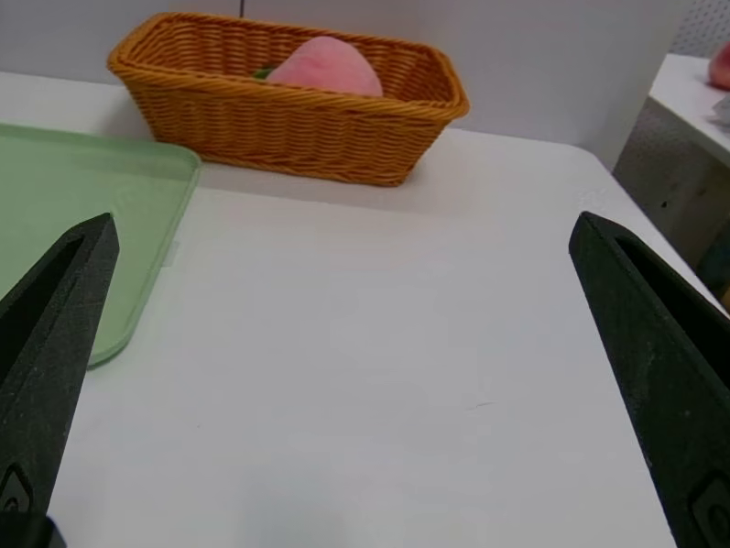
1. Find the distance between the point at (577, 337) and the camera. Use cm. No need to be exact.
41 centimeters
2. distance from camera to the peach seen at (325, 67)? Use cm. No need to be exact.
49 centimeters
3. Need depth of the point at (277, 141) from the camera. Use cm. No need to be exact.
49 centimeters
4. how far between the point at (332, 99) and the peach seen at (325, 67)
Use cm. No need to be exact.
6 centimeters
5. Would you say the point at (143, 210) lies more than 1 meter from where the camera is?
No
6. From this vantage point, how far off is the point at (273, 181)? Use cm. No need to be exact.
50 centimeters
